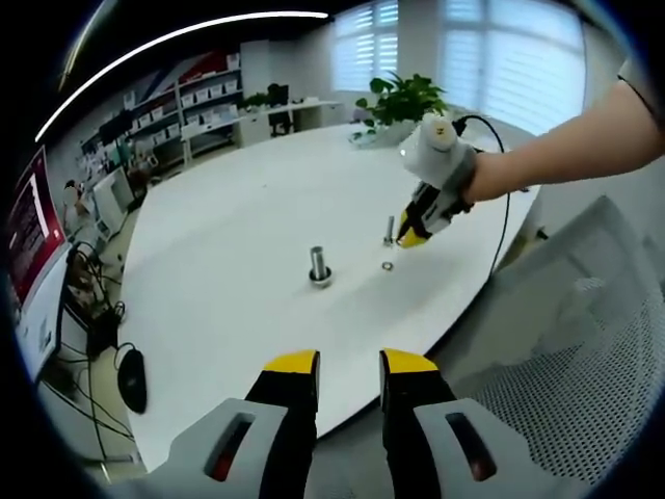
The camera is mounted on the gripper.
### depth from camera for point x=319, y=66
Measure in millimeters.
3156 millimeters

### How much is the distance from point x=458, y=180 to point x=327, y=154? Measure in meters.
0.691 meters

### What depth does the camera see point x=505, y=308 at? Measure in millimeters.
292 millimeters

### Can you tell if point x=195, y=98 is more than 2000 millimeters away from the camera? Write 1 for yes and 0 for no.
1

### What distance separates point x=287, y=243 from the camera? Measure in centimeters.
42.2 centimeters

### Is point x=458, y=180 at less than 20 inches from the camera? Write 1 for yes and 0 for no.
1

